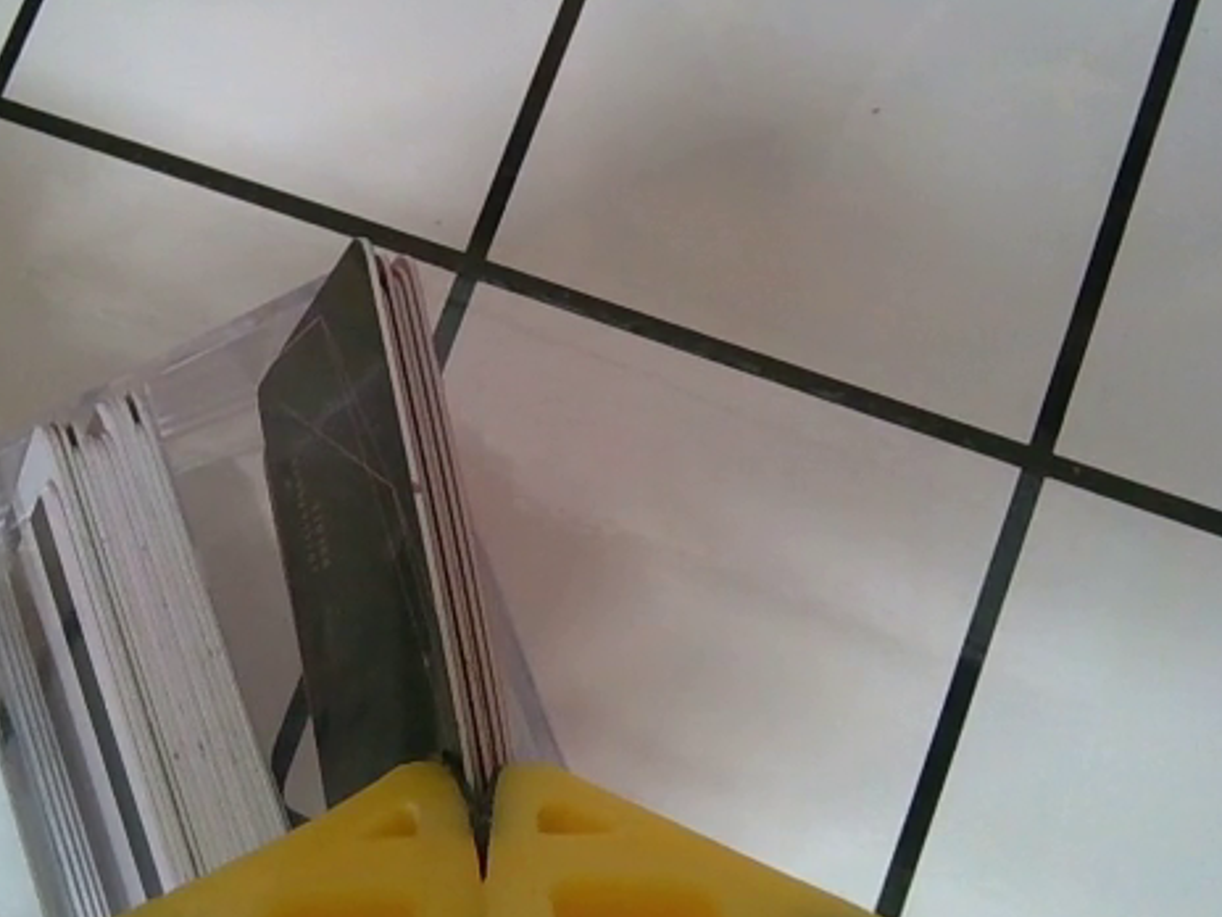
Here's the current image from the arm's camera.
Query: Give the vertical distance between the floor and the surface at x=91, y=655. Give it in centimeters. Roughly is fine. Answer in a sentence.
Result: Measured up from the floor, the surface at x=91, y=655 is at 6 cm.
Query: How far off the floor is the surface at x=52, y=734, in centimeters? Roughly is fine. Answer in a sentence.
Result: The surface at x=52, y=734 is 6 cm above the floor.
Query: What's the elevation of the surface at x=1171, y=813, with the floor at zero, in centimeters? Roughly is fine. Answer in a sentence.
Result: Measured up from the floor, the surface at x=1171, y=813 is at 0 cm.
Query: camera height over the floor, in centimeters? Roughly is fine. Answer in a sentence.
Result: The lens's height over the floor is 18 cm.
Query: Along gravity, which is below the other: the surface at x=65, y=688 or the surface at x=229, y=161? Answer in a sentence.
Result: The one that's lower is the surface at x=229, y=161.
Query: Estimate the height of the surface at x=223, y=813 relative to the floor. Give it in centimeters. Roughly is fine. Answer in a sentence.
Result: Relative to the floor, the height of the surface at x=223, y=813 is 6 cm.
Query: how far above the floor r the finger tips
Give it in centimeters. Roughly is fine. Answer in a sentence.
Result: To bring its tips level with the floor, the hand must descend 8 cm.
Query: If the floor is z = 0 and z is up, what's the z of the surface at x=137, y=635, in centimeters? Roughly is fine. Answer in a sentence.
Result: Relative to the floor, the height of the surface at x=137, y=635 is 6 cm.
